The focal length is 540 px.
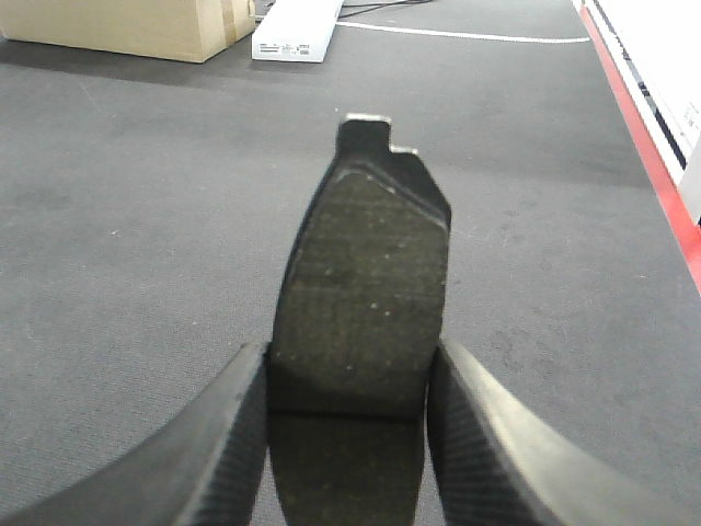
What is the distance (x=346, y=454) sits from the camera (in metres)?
0.112

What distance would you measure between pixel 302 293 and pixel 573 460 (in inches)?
2.24

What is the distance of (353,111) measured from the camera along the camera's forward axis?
2.840ft

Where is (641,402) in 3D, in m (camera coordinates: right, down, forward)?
(0.225, 0.122, 0.422)

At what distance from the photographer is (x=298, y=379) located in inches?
4.43

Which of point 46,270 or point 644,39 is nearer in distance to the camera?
point 46,270

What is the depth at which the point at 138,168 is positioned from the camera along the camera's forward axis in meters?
0.708

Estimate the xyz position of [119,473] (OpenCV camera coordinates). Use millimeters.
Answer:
(-32, 32, 76)

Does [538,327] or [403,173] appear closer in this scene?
[403,173]

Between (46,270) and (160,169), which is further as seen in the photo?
(160,169)

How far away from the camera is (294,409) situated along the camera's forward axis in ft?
0.284

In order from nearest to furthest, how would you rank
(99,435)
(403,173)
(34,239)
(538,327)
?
1. (403,173)
2. (99,435)
3. (538,327)
4. (34,239)

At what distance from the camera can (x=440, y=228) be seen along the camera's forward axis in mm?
115

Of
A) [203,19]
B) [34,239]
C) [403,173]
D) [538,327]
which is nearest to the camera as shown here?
[403,173]

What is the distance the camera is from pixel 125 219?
611mm

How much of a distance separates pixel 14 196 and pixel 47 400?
335mm

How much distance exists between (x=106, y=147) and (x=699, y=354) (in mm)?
731

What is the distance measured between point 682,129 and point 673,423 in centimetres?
51.1

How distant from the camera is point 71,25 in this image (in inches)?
41.38

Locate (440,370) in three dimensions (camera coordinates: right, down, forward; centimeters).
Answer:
(1.9, 2.6, 11.3)

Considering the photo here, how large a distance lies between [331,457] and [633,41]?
1.213 meters

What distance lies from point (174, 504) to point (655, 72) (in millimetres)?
1070

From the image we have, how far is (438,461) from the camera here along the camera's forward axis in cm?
11.1
